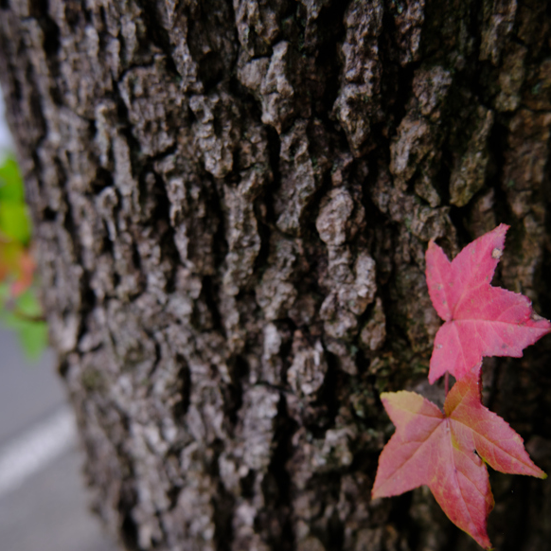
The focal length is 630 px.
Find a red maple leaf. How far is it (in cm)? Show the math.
Location: (451, 453)
Edge pixels: (382, 402), (545, 476)
Span in the image = √((545 − 382)² + (476 − 402)²) = 179 px
Actual span ≈ 6.8 cm
Distance = focal length × actual span ÷ span in the image = 630 × 6.8 ÷ 179 = 23.9 cm
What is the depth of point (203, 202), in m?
0.274
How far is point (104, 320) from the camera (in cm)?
31.2
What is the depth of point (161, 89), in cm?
26.2
